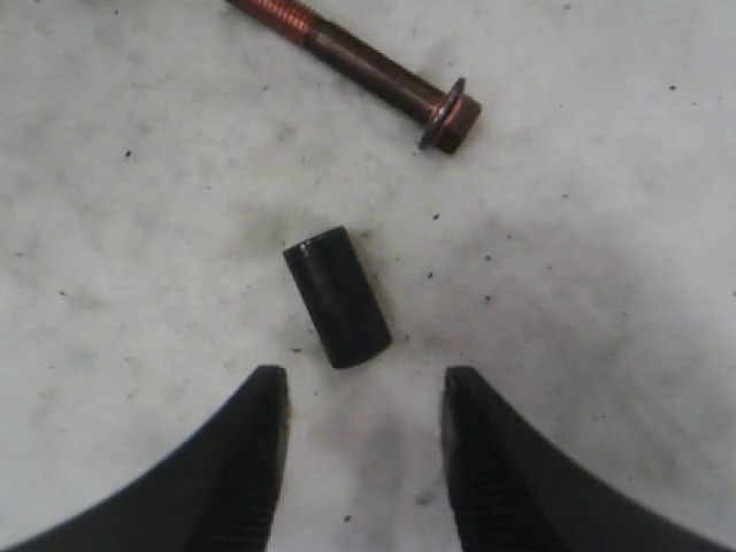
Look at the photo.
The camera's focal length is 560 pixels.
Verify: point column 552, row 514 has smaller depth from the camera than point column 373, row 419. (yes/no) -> Yes.
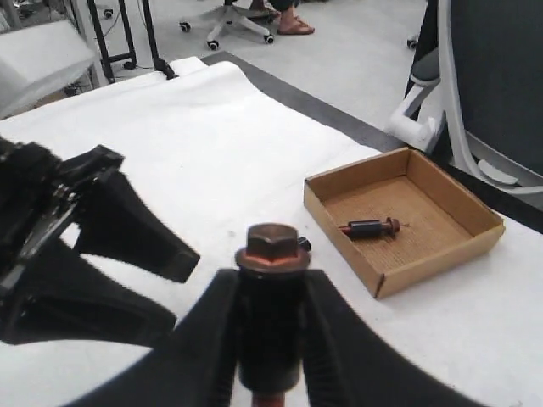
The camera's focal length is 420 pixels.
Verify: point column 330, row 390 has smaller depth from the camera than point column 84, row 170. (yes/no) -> Yes.
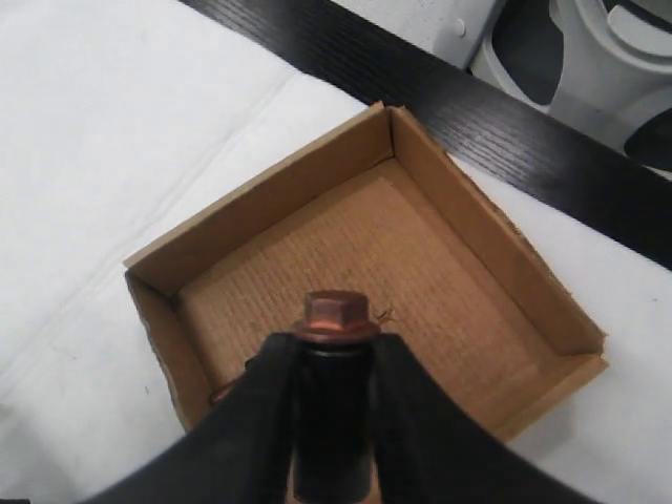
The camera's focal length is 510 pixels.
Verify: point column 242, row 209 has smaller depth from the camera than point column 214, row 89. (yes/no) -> Yes.
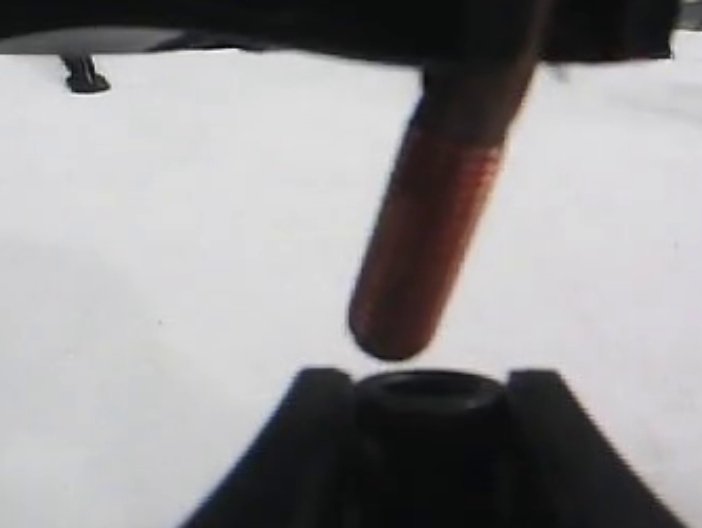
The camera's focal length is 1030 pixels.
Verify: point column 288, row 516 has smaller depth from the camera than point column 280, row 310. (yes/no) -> Yes.
